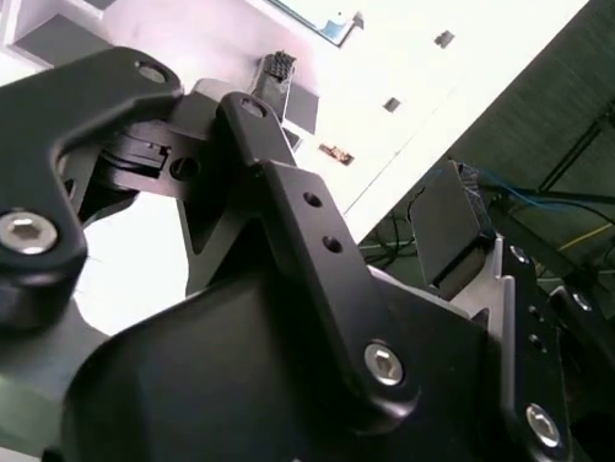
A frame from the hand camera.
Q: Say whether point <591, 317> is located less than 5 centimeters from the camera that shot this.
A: no
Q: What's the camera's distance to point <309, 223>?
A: 9 centimeters
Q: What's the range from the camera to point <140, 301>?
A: 35 centimeters
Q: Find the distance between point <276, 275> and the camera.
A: 8 centimeters
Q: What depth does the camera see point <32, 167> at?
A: 7 centimeters
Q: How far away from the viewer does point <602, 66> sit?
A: 104 centimeters
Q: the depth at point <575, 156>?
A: 115 centimeters
